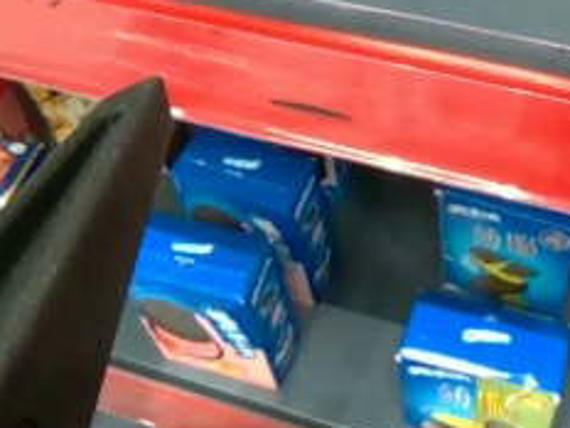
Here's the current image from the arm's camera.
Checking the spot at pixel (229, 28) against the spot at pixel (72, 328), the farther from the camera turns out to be the spot at pixel (229, 28).
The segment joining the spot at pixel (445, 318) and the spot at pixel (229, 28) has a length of 28.2 cm.
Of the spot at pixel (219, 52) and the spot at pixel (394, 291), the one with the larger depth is the spot at pixel (394, 291).
